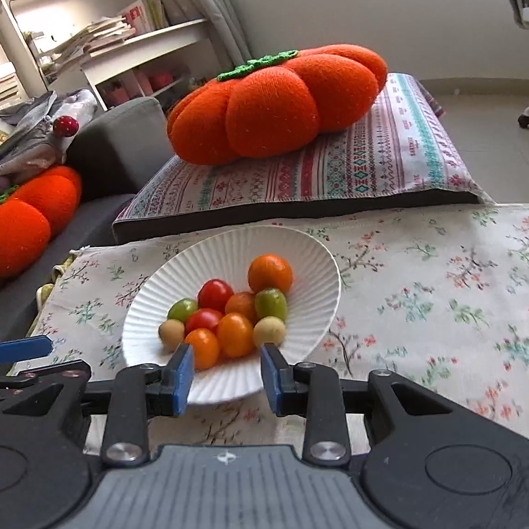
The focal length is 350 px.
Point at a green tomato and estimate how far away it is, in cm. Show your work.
Position in the image: (270, 302)
Endpoints: (255, 302), (286, 305)
Size in the image = √((286 - 255)² + (305 - 302)²) = 31 px
Physical size ≈ 2.7 cm
Distance from the camera = focal length × physical size / size in the image = 350 × 2.7 / 31 = 30.5 cm
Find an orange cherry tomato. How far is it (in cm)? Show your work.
Position in the image: (234, 329)
Endpoints: (232, 313), (237, 357)
Size in the image = √((237 - 232)² + (357 - 313)²) = 44 px
Physical size ≈ 3.8 cm
Distance from the camera = focal length × physical size / size in the image = 350 × 3.8 / 44 = 30.2 cm
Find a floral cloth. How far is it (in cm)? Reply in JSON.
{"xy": [476, 302], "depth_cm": 24.8}
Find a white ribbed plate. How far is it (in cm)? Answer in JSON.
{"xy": [223, 255], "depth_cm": 38.9}
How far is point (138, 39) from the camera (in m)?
1.156
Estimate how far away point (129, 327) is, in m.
0.334
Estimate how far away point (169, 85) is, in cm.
174.3
